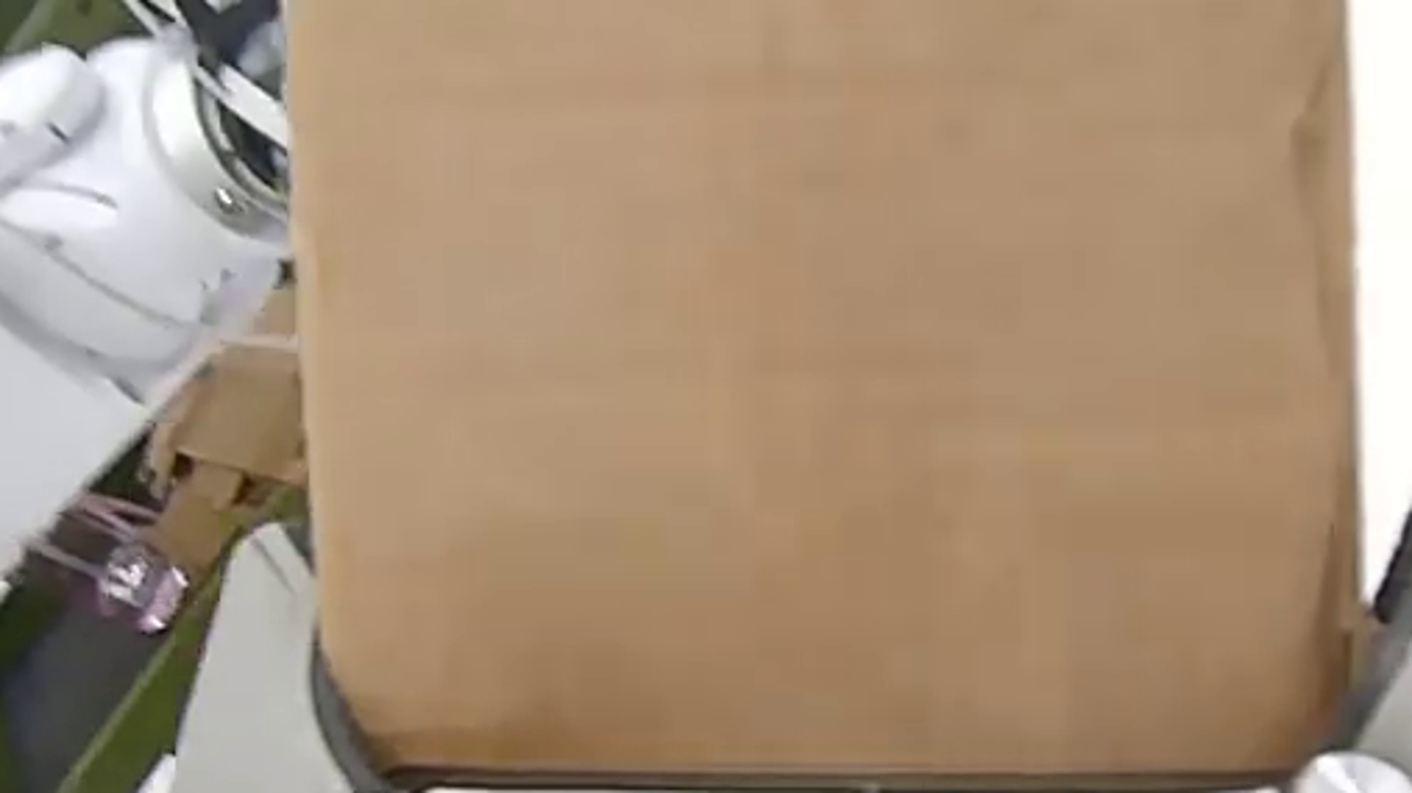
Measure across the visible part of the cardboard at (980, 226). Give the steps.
True size ≈ 7.4 cm
Opposite edges: (298, 254), (1350, 211)
Apparent size = √((1350 − 298)² + (254 − 211)²) = 1053 px
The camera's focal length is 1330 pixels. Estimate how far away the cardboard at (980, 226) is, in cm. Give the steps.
Depth = focal length × true size / apparent size = 1330 × 7.4 / 1053 = 9.3 cm
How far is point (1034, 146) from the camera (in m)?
0.088
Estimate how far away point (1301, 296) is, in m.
0.087
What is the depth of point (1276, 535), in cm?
8.9
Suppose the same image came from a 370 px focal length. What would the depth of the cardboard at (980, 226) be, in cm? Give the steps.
Depth = focal length × true size / apparent size = 370 × 7.4 / 1053 = 2.6 cm
